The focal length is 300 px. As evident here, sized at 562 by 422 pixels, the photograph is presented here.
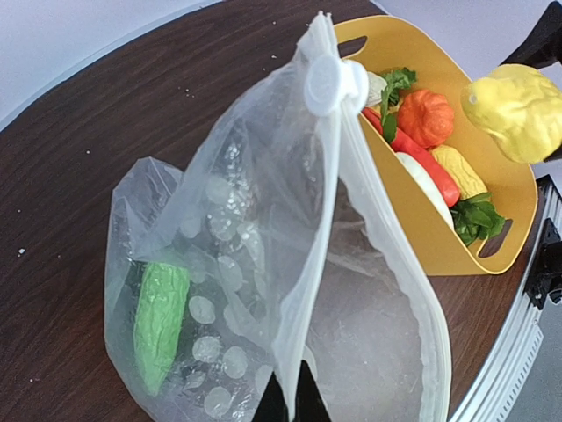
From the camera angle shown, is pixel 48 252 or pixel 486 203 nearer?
pixel 48 252

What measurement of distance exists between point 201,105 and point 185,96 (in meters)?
0.025

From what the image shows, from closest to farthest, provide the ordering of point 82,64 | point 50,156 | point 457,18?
1. point 50,156
2. point 82,64
3. point 457,18

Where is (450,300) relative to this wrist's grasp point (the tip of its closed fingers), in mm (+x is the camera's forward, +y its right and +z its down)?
(255, 218, 55)

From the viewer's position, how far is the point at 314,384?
7.4cm

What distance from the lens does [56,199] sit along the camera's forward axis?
10.28 inches

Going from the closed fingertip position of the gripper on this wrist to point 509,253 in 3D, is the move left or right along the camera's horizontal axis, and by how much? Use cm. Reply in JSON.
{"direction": "right", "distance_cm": 23.9}

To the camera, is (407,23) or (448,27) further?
(448,27)

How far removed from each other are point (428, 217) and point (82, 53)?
1.611 ft

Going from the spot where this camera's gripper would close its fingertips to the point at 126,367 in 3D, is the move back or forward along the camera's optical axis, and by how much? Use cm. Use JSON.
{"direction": "forward", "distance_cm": 13.4}

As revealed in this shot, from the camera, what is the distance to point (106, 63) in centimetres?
31.8

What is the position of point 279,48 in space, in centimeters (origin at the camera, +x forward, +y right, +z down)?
(39.0, -1.3, -25.4)

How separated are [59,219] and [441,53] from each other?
0.509m

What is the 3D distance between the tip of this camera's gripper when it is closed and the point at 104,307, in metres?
0.246

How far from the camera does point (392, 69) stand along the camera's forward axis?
0.379 metres

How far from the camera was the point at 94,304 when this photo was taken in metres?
0.247

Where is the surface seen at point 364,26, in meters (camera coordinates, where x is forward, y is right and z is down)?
(0.300, 0.093, -0.235)

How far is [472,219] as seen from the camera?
32.4cm

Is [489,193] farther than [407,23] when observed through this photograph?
Yes

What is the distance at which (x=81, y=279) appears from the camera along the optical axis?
0.250m

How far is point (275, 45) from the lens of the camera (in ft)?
1.281

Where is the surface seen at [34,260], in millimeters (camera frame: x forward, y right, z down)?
(238, -276, 44)

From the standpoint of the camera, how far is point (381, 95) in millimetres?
354

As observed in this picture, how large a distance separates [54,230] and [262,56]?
351mm

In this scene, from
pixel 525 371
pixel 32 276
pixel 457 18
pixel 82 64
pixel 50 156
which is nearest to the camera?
pixel 32 276

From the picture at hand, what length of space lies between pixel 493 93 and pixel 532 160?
0.186ft

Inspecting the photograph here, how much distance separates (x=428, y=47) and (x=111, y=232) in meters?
0.446
